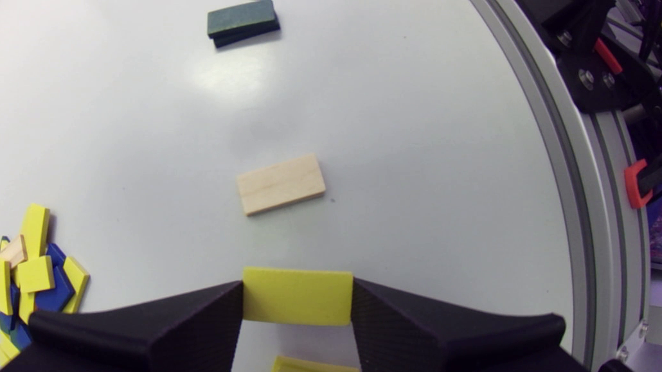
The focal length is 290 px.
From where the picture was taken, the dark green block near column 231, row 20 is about 14.7 cm away.
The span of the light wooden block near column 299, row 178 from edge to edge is 1.9 cm.
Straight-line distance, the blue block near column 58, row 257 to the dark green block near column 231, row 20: 18.8 cm.
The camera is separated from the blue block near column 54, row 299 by 13.5 cm.
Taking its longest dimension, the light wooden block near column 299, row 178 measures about 3.9 cm.
